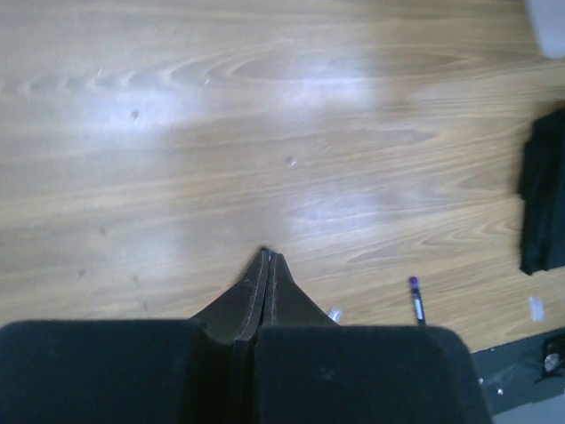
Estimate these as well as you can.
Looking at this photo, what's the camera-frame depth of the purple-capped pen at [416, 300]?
Around 43.8 cm
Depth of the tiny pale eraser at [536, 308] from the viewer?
Around 50.5 cm
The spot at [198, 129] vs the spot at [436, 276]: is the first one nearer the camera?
Yep
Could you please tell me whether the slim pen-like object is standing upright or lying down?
It is lying down on the wooden surface.
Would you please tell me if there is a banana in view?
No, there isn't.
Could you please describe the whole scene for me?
The photo looks down on a wooden surface with visible grain and light reflecting off it. A slim pen-like object and a few small pale pieces lie towards the lower right, and a black item sits at the right edge. Dark gripper parts fill much of the bottom of the view.
